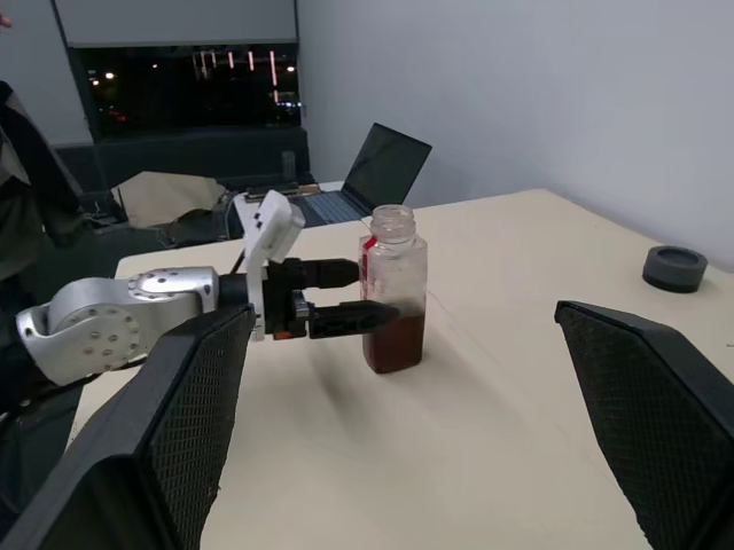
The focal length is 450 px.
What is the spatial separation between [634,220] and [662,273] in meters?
0.217

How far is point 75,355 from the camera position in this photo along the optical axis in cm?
27.9

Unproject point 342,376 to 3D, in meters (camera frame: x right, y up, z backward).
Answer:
(-0.014, -0.090, -0.413)

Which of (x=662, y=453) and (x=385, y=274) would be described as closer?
(x=662, y=453)

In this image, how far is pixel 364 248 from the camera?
0.358 m

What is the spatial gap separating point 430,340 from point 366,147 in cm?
64.0

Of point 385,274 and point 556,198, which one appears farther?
point 556,198

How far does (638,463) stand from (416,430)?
0.300 m

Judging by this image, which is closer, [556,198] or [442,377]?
[442,377]

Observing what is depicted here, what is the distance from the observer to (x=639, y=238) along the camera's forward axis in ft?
2.107

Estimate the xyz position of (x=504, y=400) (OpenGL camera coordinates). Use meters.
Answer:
(0.125, -0.104, -0.383)

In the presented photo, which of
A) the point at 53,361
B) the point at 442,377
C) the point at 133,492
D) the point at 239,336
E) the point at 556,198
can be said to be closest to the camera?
the point at 133,492

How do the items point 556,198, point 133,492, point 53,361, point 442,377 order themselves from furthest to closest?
point 556,198
point 442,377
point 53,361
point 133,492

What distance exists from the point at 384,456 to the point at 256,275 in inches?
6.55

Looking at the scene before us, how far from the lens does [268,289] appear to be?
329mm

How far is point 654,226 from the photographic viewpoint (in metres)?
0.665

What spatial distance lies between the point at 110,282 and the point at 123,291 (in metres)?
0.013

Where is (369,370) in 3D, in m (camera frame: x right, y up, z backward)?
(0.011, -0.086, -0.419)

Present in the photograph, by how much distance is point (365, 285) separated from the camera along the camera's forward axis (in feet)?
1.218

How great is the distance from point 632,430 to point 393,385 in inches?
13.18

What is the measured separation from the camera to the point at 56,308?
10.96 inches

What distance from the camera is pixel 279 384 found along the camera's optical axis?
1.314ft

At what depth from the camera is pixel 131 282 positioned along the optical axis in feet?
0.997
